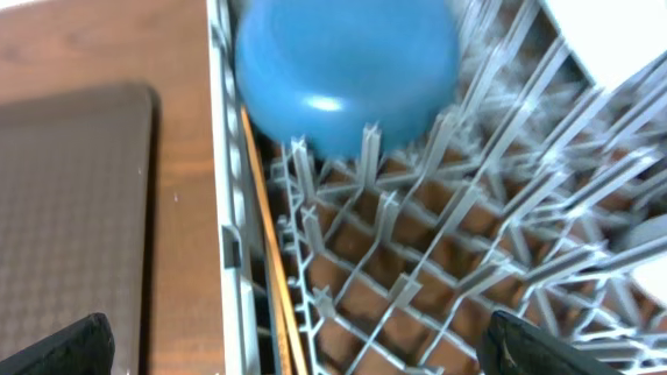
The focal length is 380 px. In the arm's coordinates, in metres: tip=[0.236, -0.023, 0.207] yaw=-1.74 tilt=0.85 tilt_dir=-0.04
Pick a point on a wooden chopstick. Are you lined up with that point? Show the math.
Wooden chopstick: at (279, 290)
Going straight down, the gripper lands at: (333, 364)
Error right in the picture ≈ -0.039 m
Error up in the picture ≈ 0.053 m
Picture right, in the arm's axes = (cos(yaw), sin(yaw)) = (cos(-1.74), sin(-1.74)) = (-0.168, -0.986)
Picture up, in the arm's axes = (-sin(yaw), cos(yaw)) = (0.986, -0.168)
Move = error right * picture right + error up * picture up = -0.039 * (-0.168, -0.986) + 0.053 * (0.986, -0.168) = (0.059, 0.030) m
Goal = tip + move = (0.236, -0.023) + (0.059, 0.030) = (0.295, 0.007) m
Length of the move = sqrt(0.059^2 + 0.030^2) = 0.066 m
Lined up (within 0.02 m)? 0.066 >= 0.02, so no
